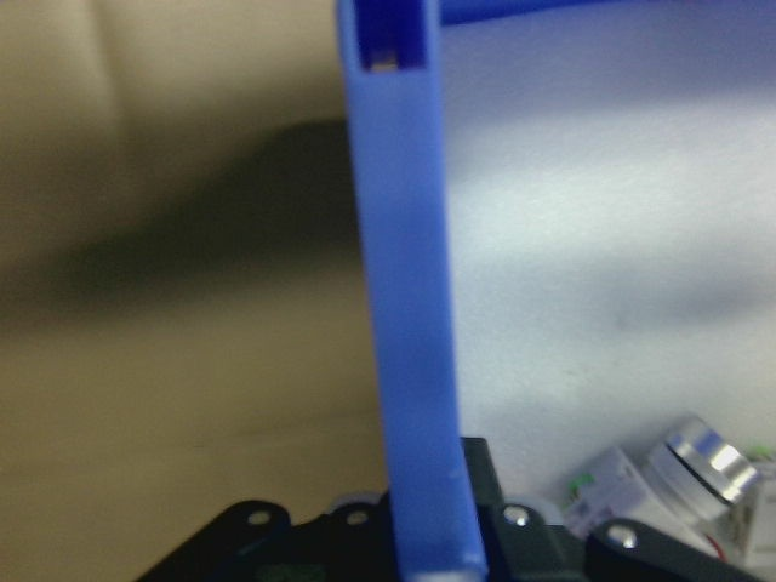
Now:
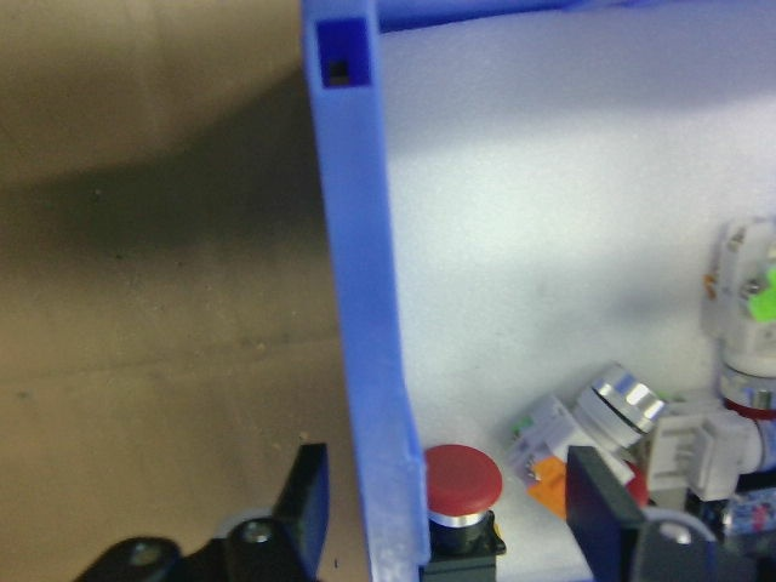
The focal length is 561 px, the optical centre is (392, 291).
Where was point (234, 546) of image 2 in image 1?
on the gripper
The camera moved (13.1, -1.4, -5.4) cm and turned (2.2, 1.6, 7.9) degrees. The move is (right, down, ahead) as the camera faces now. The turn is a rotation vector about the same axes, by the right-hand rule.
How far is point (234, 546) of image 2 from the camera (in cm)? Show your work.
Match in image 1: it moves with the camera, so can't triangulate
Depth by eye ≈ 10.8 cm
